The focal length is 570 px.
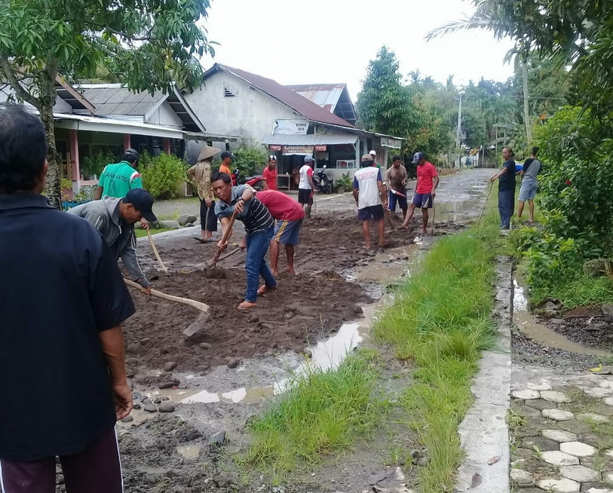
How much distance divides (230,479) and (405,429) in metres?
1.15

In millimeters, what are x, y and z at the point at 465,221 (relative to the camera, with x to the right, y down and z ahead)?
(3995, -634, 14219)

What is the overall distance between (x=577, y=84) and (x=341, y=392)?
3.66 metres

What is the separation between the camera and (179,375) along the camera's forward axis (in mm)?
4699

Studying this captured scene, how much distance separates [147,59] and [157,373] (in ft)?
18.5

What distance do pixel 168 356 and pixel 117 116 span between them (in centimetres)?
1748

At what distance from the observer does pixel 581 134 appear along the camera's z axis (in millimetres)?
5758

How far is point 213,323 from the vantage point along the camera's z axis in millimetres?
5781

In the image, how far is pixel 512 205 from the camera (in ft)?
36.8

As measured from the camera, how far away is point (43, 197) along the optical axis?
186 centimetres

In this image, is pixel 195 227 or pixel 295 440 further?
pixel 195 227

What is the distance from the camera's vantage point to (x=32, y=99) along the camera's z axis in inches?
345

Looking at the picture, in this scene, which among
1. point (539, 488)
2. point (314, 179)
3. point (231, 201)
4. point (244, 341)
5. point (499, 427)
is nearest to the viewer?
point (539, 488)

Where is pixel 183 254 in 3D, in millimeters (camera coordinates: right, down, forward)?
(-2132, 137, 9820)

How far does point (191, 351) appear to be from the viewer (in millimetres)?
5105

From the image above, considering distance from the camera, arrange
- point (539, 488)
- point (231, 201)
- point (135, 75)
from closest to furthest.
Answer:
point (539, 488)
point (231, 201)
point (135, 75)

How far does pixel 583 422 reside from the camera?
3.70m

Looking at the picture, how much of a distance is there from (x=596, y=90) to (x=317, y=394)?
3.45 m

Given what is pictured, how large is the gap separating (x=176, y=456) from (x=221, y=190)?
3488 millimetres

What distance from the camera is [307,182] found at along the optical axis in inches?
567

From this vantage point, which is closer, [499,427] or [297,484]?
[297,484]

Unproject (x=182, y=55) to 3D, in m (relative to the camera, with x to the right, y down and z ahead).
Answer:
(-1.84, -2.83, 8.39)

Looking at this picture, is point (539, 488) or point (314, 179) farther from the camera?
point (314, 179)
